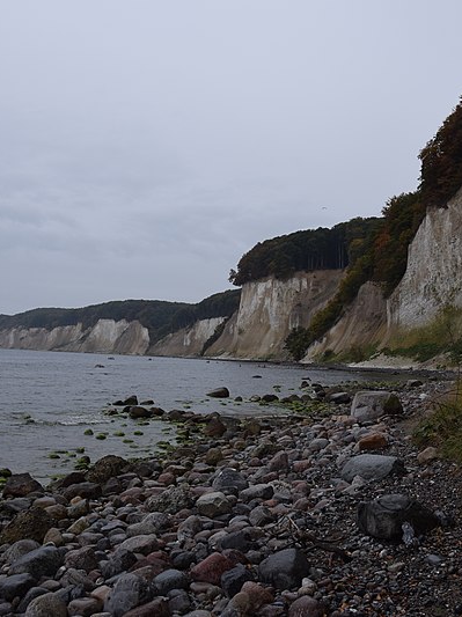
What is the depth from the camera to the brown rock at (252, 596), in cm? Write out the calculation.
Edges: (235, 610), (267, 587)
Actual span across the line of sight ≈ 32.5 cm
Span in pixels = √((267 - 235)² + (610 - 587)²) = 39 px
Focal length ≈ 520 px
Distance = focal length × actual span / span in pixels = 520 × 32.5 / 39 = 433.3 cm
